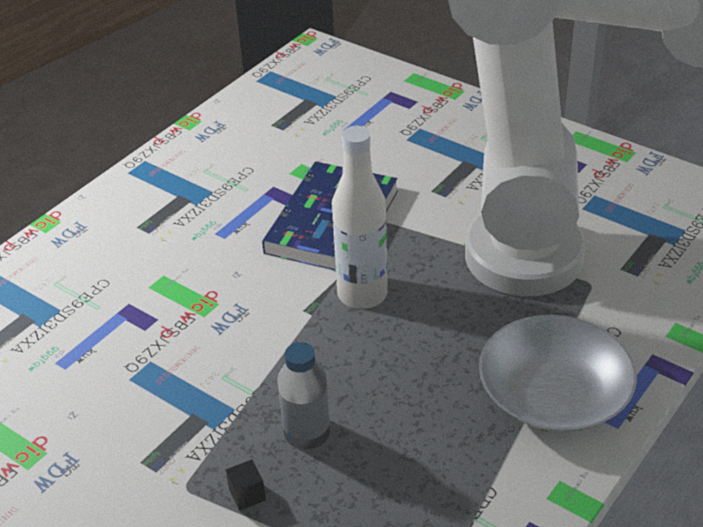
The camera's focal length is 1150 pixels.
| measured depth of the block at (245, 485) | 113 cm |
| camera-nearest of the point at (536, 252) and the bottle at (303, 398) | the bottle at (303, 398) |
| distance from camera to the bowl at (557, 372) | 127 cm |
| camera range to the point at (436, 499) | 115 cm |
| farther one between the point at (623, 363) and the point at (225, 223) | the point at (225, 223) |
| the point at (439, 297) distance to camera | 137 cm |
